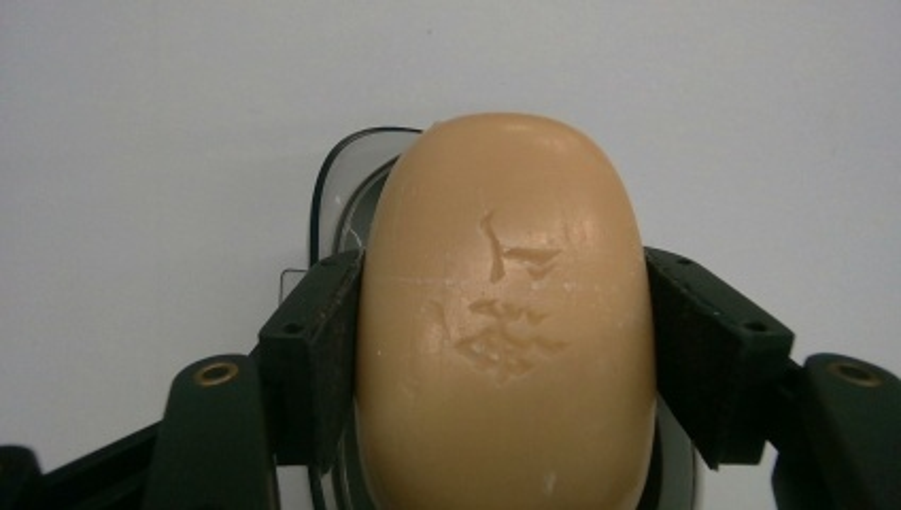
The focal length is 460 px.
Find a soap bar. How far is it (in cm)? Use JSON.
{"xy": [504, 332], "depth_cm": 7.4}
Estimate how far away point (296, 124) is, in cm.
19.9
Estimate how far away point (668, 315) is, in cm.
8.3
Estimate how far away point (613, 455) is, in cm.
7.2
